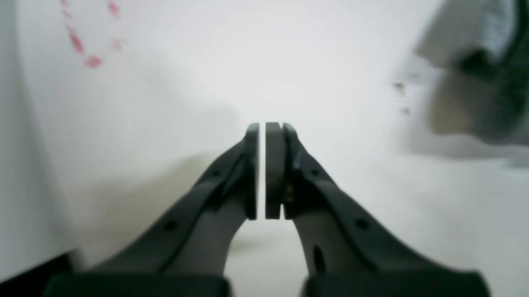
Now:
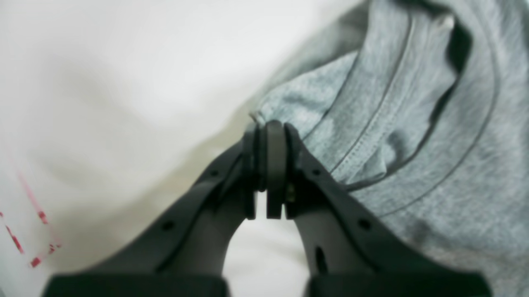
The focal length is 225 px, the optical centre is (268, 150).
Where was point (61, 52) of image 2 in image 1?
out of view
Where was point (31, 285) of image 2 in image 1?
[96, 92]
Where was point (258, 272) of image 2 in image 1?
[329, 71]
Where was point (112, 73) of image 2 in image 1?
out of view
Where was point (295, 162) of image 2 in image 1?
on the gripper
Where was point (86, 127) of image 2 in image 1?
out of view
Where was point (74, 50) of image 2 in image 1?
out of view
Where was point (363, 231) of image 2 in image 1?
on the gripper
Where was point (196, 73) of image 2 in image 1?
out of view
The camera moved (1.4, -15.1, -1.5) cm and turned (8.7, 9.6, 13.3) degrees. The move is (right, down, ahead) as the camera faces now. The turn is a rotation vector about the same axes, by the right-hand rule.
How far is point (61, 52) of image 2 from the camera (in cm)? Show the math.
Match in image 1: out of view, so can't triangulate
Estimated depth ≈ 24.3 cm
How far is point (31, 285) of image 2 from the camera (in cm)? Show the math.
Match in image 1: (96, 92)
Lens distortion: too large to triangulate
Estimated depth ≈ 28.7 cm
